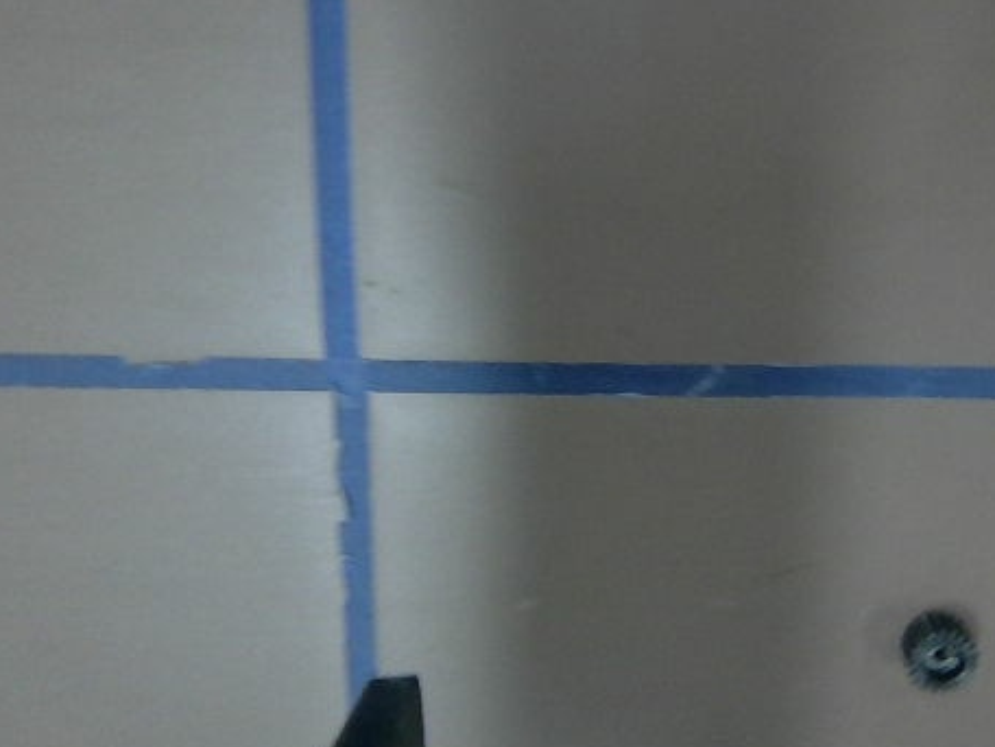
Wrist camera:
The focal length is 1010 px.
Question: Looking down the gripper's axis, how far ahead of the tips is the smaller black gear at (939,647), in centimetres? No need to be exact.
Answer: About 15 centimetres.

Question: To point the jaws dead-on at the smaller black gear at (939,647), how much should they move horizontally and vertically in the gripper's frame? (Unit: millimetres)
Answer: Move the gripper 78 millimetres to the right and 60 millimetres down.

